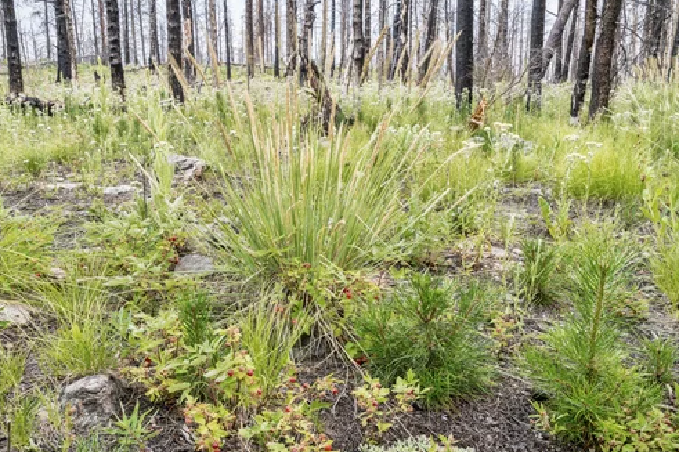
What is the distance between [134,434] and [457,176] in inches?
108

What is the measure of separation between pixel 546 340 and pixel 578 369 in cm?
29

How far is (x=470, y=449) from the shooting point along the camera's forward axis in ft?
4.79

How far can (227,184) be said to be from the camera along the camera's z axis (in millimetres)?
2209

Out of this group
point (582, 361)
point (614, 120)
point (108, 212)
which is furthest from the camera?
point (614, 120)

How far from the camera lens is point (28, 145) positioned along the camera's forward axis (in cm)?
481

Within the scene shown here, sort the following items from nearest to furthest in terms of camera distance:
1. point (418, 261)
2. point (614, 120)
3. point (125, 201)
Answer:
point (418, 261), point (125, 201), point (614, 120)

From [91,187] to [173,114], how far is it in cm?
283

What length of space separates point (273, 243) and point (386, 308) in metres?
0.54

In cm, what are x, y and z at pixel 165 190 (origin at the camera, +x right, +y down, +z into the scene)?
(-95, -19, 280)

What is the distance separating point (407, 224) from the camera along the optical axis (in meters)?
2.54

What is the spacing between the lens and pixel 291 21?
9.27 ft

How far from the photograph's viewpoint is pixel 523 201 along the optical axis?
3761mm

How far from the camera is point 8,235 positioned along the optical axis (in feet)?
7.48

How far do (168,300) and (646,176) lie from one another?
2513 millimetres

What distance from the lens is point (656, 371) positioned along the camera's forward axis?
170 cm

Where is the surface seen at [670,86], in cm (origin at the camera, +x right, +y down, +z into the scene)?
(426, -180, 674)

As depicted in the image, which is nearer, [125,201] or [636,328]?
[636,328]

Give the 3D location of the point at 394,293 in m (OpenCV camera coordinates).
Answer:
(0.20, 0.25, 1.89)

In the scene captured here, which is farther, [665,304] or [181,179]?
[181,179]

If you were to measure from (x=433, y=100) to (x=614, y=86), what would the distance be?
6.17 meters

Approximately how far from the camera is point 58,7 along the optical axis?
14547 millimetres

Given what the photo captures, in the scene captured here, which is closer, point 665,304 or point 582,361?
point 582,361
